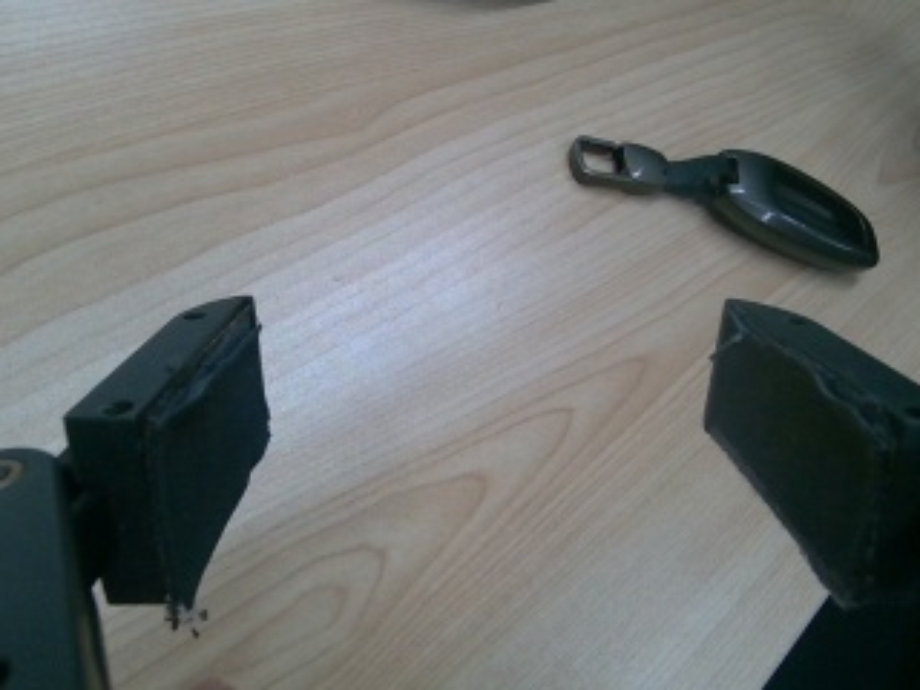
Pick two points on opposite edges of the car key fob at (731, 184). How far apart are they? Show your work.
Actual size ≈ 3.1 cm
Edges: (719, 219), (744, 151)
Size in pixels = √((744 − 719)² + (219 − 151)²) = 72 px
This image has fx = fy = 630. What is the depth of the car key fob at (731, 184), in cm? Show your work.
Distance from the camera = focal length × actual size ÷ size in pixels = 630 × 3.1 ÷ 72 = 27.1 cm
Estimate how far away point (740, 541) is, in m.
0.206
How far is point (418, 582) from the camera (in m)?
0.165
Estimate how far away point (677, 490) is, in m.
0.205
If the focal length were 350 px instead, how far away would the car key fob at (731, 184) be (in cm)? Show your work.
Distance from the camera = focal length × actual size ÷ size in pixels = 350 × 3.1 ÷ 72 = 15.1 cm
